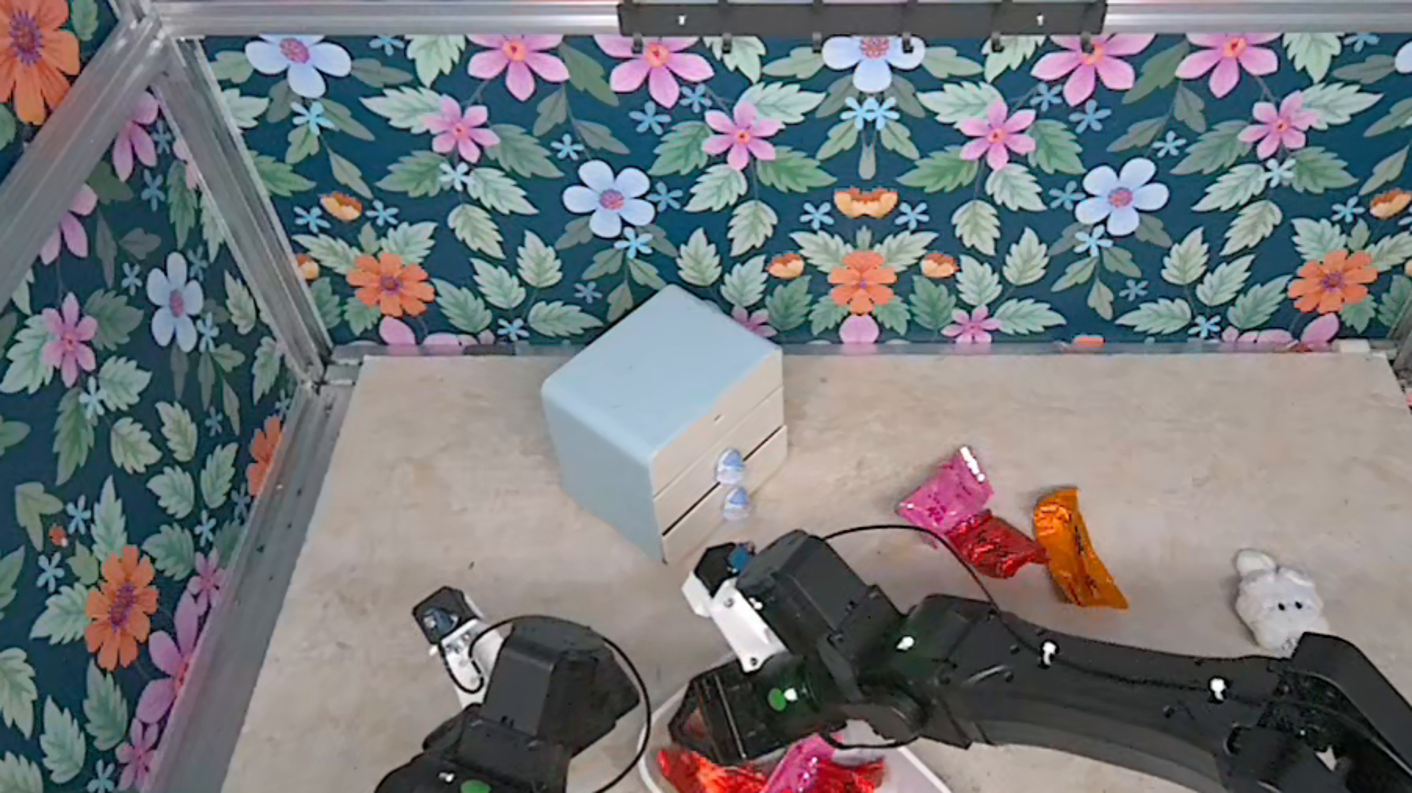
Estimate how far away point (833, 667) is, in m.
0.691
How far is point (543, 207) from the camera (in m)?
1.121
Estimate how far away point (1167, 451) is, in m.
1.147
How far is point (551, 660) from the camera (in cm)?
65.4
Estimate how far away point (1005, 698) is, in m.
0.611
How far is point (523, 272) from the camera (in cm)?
118.7
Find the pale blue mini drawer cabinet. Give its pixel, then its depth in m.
(673, 415), 0.969 m
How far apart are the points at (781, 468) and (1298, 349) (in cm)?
59.0
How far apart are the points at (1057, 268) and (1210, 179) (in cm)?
16.9
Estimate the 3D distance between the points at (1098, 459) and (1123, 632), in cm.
19.9
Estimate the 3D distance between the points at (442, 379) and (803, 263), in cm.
40.3
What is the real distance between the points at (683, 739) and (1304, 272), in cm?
81.0
